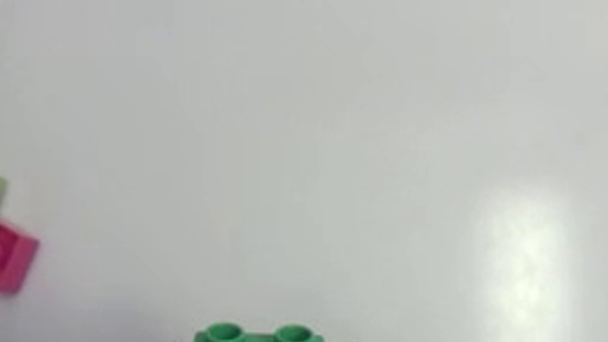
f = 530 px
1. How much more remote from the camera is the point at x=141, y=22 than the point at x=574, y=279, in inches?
approx. 1.5in
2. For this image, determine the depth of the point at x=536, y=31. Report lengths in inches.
approx. 11.0in
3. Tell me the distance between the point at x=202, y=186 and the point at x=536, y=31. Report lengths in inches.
approx. 8.1in
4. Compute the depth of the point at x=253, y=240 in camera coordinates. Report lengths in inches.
approx. 9.9in
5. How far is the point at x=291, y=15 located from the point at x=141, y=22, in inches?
approx. 3.3in
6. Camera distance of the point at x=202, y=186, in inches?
approx. 10.2in
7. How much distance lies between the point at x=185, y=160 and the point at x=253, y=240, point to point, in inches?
approx. 2.1in
